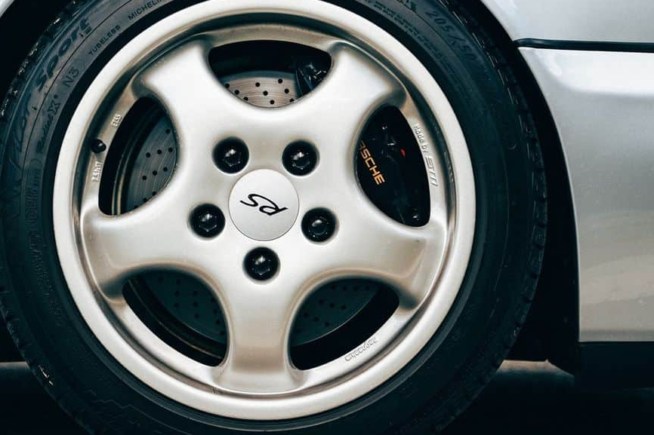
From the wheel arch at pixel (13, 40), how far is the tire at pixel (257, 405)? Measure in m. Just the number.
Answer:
0.50
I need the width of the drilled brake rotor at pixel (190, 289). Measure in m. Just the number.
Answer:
0.31
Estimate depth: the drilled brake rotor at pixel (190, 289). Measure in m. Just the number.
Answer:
1.97
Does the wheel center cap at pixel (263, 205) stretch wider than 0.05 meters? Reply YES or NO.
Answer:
YES.
